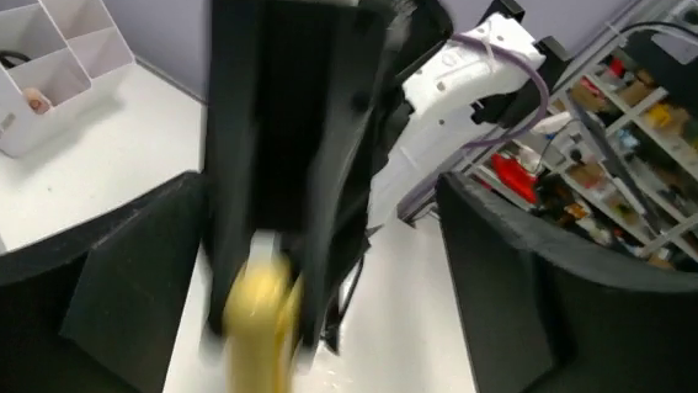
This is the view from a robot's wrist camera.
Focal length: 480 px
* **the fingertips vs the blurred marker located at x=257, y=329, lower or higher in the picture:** higher
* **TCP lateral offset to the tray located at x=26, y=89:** left 30 centimetres
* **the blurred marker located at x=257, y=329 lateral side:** left
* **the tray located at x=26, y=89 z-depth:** 47 centimetres
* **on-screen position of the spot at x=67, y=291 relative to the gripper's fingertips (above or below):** below
